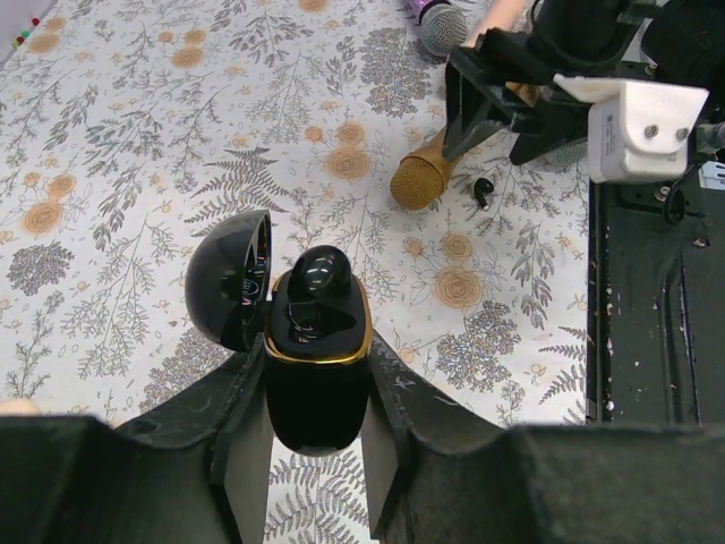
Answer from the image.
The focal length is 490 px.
the spot at column 327, row 470 distance from lens = 356 mm
the spot at column 534, row 347 distance from lens = 406 mm
the spot at column 627, row 300 distance from lens = 426 mm
the spot at column 425, row 47 distance from lens = 588 mm
the spot at column 171, row 171 distance from lens = 494 mm
the spot at column 588, row 359 distance from lens = 401 mm
the spot at column 479, row 355 range from camera = 402 mm
the spot at column 479, row 355 → the spot at column 425, row 47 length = 384 mm
